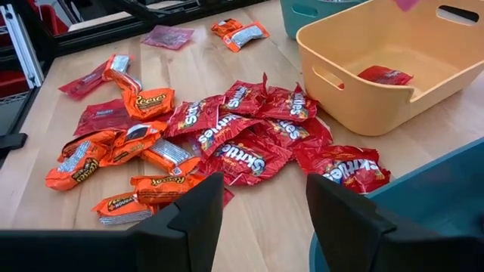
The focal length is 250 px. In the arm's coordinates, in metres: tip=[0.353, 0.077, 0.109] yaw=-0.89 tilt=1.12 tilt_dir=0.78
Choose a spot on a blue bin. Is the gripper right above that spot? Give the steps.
Blue bin: pixel (434, 196)
Where the gripper would land: (286, 261)
Offset right in the picture ≈ 0.111 m
Offset up in the picture ≈ 0.027 m
Picture right, in the arm's axes = (cos(yaw), sin(yaw)) = (cos(-0.89), sin(-0.89)) = (0.629, -0.777)
Picture up, in the arm's axes = (-sin(yaw), cos(yaw)) = (0.777, 0.629)
Move = offset right · picture right + offset up · picture up = 0.111 · (0.629, -0.777) + 0.027 · (0.777, 0.629) = (0.091, -0.069) m
Goal = tip + move = (0.353, 0.077) + (0.091, -0.069) = (0.444, 0.008) m
Length of the move = √(0.091² + (-0.069)²) = 0.114 m
Lined up (within 0.02 m)? 0.114 ≥ 0.02, so no
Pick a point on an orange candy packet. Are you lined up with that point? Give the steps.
Orange candy packet: pixel (78, 167)
Where the gripper would land: (286, 261)
Offset right in the picture ≈ -0.216 m
Offset up in the picture ≈ 0.100 m
Picture right, in the arm's axes = (cos(yaw), sin(yaw)) = (cos(-0.89), sin(-0.89)) = (0.629, -0.777)
Picture up, in the arm's axes = (-sin(yaw), cos(yaw)) = (0.777, 0.629)
Move = offset right · picture right + offset up · picture up = -0.216 · (0.629, -0.777) + 0.100 · (0.777, 0.629) = (-0.058, 0.231) m
Goal = tip + move = (0.353, 0.077) + (-0.058, 0.231) = (0.295, 0.308) m
Length of the move = √((-0.058)² + 0.231²) = 0.238 m
Lined up (within 0.02 m)? 0.238 ≥ 0.02, so no
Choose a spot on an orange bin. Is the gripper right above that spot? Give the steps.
Orange bin: pixel (419, 41)
Where the gripper would land: (286, 261)
Offset right in the picture ≈ 0.216 m
Offset up in the picture ≈ 0.267 m
Picture right, in the arm's axes = (cos(yaw), sin(yaw)) = (cos(-0.89), sin(-0.89)) = (0.629, -0.777)
Picture up, in the arm's axes = (-sin(yaw), cos(yaw)) = (0.777, 0.629)
Move = offset right · picture right + offset up · picture up = 0.216 · (0.629, -0.777) + 0.267 · (0.777, 0.629) = (0.343, 0.000) m
Goal = tip + move = (0.353, 0.077) + (0.343, 0.000) = (0.696, 0.077) m
Length of the move = √(0.343² + 0.000²) = 0.343 m
Lined up (within 0.02 m)? 0.343 ≥ 0.02, so no
